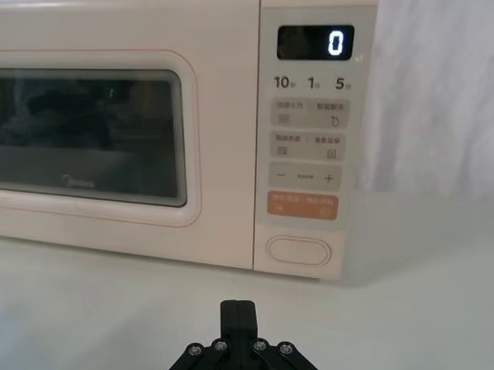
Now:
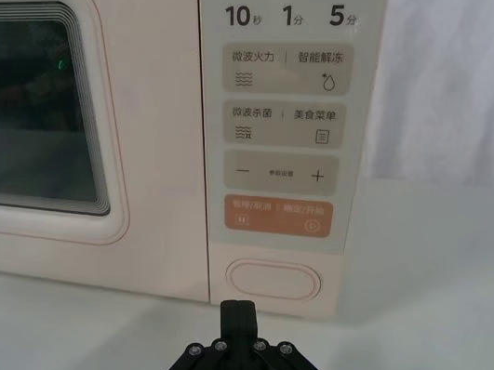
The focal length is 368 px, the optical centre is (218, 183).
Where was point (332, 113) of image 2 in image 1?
[337, 139]
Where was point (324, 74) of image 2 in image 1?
[332, 116]
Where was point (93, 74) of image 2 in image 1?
[187, 113]
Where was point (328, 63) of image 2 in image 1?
[335, 110]
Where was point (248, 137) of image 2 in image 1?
[285, 153]
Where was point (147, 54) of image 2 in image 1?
[224, 102]
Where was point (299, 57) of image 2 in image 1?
[317, 106]
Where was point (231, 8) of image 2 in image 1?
[277, 78]
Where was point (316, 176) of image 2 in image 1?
[328, 178]
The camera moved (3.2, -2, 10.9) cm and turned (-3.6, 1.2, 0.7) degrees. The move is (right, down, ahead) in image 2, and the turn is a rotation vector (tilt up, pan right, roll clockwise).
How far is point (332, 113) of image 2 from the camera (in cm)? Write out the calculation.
Same point in image 1: (337, 139)
Lens distortion: small
Corrected for the turn = (337, 139) rotated by (3.6, -1.2, -0.7) degrees = (329, 114)
Parallax in x = 329 - 332 = -3 px, too small to triangulate
Estimated depth ~ 17.1 cm
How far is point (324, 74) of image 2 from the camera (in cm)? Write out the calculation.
Same point in image 1: (332, 116)
Lens distortion: small
Corrected for the turn = (332, 116) rotated by (3.6, -1.2, -0.7) degrees = (324, 91)
Parallax in y = 91 - 74 = 17 px
Pixels from centre = 91 - 183 = -92 px
Depth = (focal length * move down - pixels from centre * move ahead) / parallax = (368 * (-2) - (-92) * 10.9) / 17 = (-736 - (-1002.8)) / 17 = 266.8 / 17 = 15.7 cm
